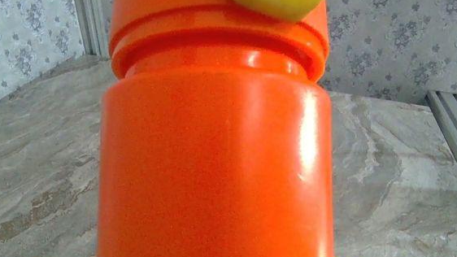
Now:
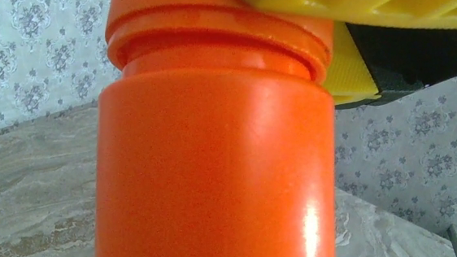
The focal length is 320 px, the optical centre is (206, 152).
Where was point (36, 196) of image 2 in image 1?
[5, 182]
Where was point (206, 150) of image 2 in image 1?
moved
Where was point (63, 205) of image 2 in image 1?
[34, 182]
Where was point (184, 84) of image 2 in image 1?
moved
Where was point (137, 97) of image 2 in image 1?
moved
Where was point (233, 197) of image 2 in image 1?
moved
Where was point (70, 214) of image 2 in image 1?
[44, 188]
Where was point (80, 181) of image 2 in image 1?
[47, 155]
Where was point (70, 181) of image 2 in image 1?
[36, 158]
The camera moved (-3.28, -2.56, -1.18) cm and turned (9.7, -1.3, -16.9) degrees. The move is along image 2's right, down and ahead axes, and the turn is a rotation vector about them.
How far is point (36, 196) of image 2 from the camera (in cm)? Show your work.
Same point in image 1: (5, 182)
Lens distortion: small
Without the rotation = (5, 182) rotated by (-9.7, 1.3, 16.9) degrees = (4, 177)
Shift in x = 4 - 36 = -32 px
Pixels from centre = 4 - 206 = -202 px
Depth = (focal length × move right - pixels from centre × move ahead) / shift = (320 × (-3.28) - (-202) × (-1.18)) / (-32) = (-1049.6 - 238.36) / (-32) = -1287.96 / (-32) = 40.2 cm
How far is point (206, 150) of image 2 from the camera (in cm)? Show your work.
Same point in image 1: it moved, so can't triangulate
Estimated depth ≈ 5.1 cm
